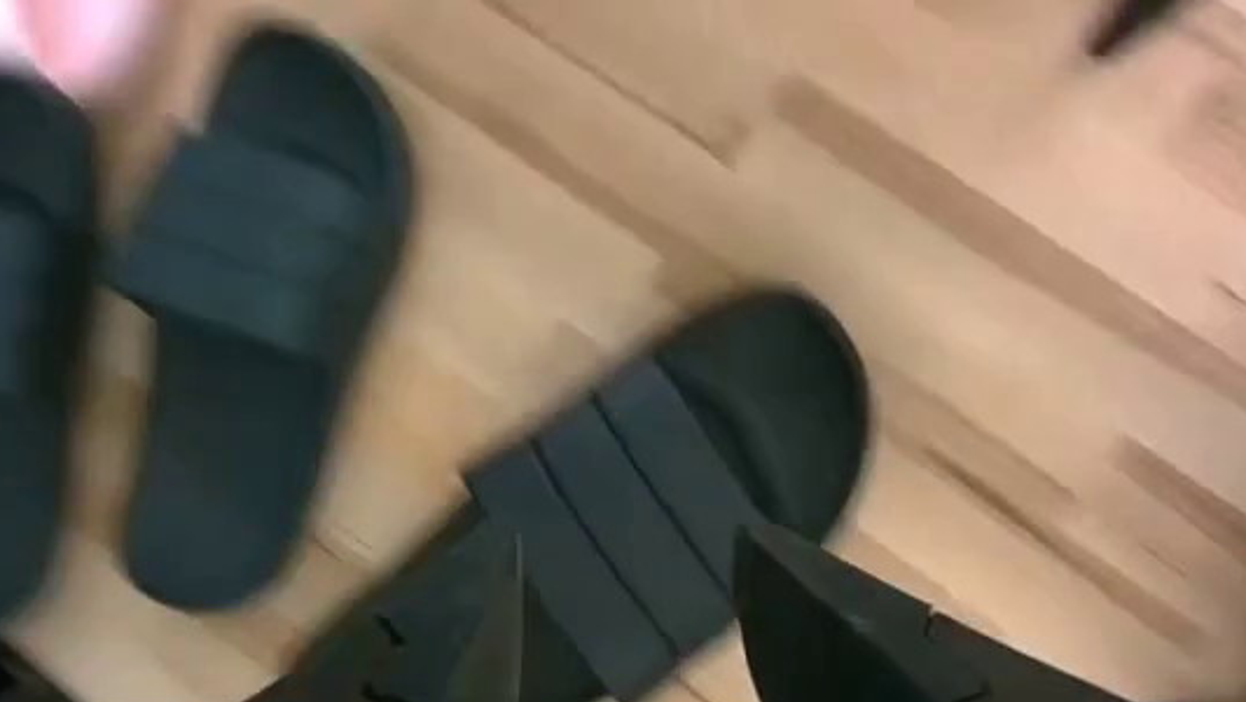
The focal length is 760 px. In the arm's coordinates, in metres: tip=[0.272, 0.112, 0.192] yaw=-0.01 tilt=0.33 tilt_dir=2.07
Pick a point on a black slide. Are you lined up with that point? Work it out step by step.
Black slide: pixel (662, 506)
Going straight down, the gripper lands at: (681, 441)
Error right in the picture ≈ -0.006 m
Error up in the picture ≈ -0.023 m
Picture right, in the arm's axes = (cos(yaw), sin(yaw)) = (cos(-0.01), sin(-0.01)) = (1.000, -0.010)
Picture up, in the arm's axes = (-sin(yaw), cos(yaw)) = (0.010, 1.000)
Move = error right × picture right + error up × picture up = -0.006 × (1.000, -0.010) + (-0.023) × (0.010, 1.000) = (-0.006, -0.023) m
Goal = tip + move = (0.272, 0.112) + (-0.006, -0.023) = (0.266, 0.089) m
Distance to move = √((-0.006)² + (-0.023)²) = 0.024 m
Lined up (within 0.02 m)? 0.024 ≥ 0.02, so no
